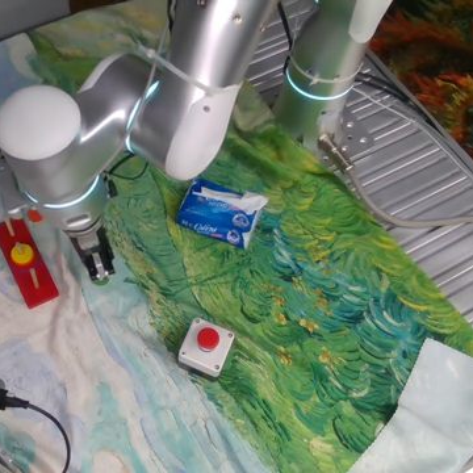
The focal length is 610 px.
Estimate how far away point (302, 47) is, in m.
1.027
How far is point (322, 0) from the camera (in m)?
0.929
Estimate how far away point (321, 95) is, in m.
1.077
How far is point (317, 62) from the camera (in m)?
1.020
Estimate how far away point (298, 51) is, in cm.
104.1
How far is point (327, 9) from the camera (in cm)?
93.7
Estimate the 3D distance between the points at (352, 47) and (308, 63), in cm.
8.1
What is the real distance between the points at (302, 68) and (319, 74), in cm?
3.3
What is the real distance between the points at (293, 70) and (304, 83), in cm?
3.1
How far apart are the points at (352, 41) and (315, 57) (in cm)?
6.7
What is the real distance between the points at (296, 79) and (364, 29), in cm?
16.5
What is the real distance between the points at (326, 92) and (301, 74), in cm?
5.6
